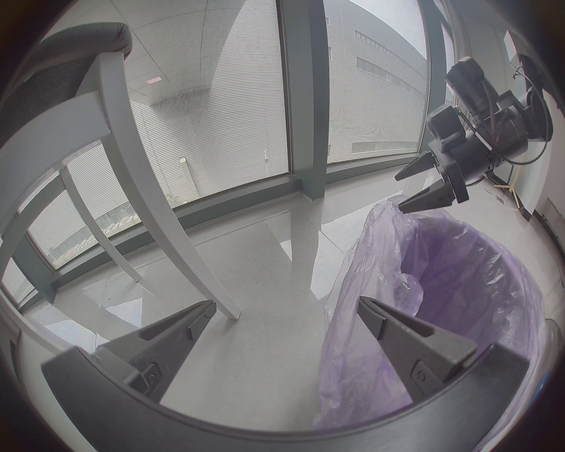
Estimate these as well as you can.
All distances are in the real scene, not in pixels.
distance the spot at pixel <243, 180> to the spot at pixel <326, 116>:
384 millimetres.
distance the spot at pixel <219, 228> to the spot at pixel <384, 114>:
1076 millimetres.
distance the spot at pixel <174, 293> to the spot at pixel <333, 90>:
939 millimetres.
